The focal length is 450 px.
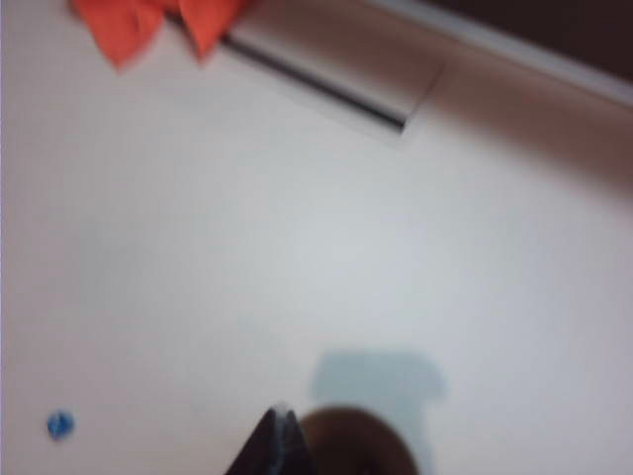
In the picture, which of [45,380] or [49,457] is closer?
[49,457]

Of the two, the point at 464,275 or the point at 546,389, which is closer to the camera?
the point at 546,389

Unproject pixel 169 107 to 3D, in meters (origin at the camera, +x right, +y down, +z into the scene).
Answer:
(-0.144, -0.122, 0.427)

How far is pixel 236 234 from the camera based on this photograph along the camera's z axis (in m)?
0.37

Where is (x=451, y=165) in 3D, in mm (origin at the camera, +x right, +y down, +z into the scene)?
(113, -62, 394)

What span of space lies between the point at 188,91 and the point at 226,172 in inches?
4.01

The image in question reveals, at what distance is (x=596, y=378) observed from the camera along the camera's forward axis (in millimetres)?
319

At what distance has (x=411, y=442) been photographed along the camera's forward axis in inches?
11.98

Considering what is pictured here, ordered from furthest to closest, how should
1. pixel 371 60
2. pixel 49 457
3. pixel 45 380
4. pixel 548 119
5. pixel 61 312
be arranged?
pixel 371 60 → pixel 548 119 → pixel 61 312 → pixel 45 380 → pixel 49 457

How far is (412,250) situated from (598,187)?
170 millimetres

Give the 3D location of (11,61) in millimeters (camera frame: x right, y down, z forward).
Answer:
(-316, -177, 456)

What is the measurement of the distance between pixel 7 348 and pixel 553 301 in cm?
41.1

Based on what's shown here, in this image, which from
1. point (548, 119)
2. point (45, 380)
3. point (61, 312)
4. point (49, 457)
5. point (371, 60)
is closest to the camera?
point (49, 457)

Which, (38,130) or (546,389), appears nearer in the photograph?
(546,389)

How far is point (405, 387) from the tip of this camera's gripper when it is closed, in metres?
0.24

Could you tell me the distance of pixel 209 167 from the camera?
39.9 cm

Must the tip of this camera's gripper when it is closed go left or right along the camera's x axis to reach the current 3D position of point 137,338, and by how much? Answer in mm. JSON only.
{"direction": "left", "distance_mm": 128}

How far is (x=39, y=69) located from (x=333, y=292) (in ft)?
1.23

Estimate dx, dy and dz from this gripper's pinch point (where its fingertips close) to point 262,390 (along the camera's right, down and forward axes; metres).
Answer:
(-0.033, 0.072, 0.223)

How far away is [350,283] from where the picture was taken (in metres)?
0.35

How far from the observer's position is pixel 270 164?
399mm

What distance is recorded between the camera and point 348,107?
42.2 cm

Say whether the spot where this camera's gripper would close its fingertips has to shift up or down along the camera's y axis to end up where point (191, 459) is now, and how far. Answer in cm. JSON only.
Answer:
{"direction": "down", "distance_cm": 11.2}

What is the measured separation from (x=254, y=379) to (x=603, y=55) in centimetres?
41.5

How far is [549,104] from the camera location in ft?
1.37

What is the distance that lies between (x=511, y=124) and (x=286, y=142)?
20.5 centimetres

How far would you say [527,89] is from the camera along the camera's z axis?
0.42 metres
